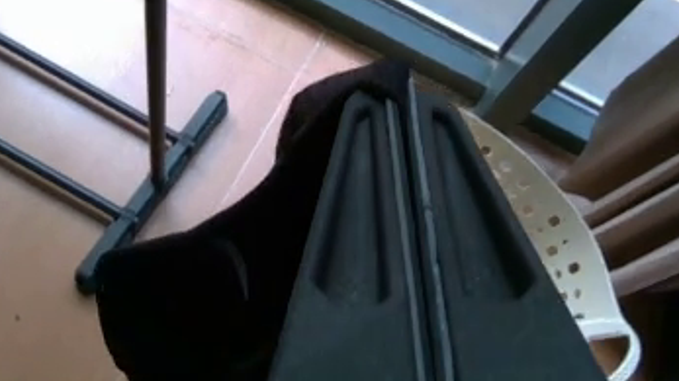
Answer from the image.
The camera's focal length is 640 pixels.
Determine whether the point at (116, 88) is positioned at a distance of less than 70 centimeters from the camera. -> No.
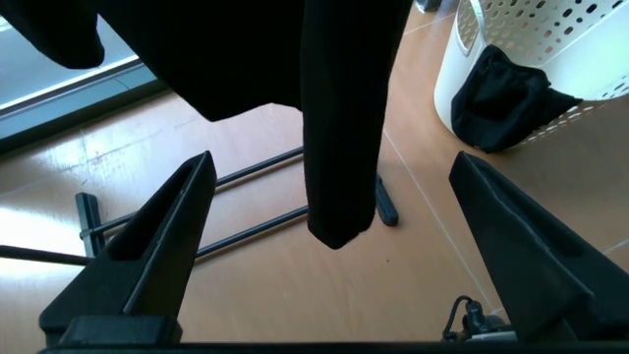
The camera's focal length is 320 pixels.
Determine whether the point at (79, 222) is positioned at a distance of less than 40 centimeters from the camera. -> No.
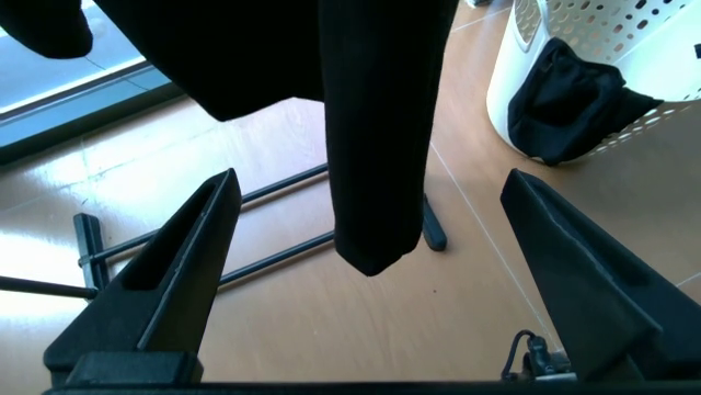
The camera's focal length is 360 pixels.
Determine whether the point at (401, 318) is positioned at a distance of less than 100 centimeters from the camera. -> Yes.
